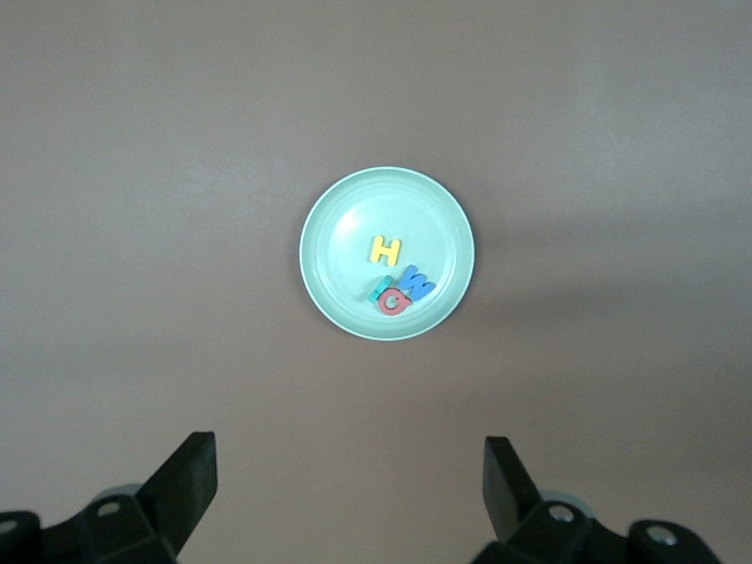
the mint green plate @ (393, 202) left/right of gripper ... right
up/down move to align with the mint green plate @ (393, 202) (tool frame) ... 0.128 meters up
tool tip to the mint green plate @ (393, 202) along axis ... 0.380 meters
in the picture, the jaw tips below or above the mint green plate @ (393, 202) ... below
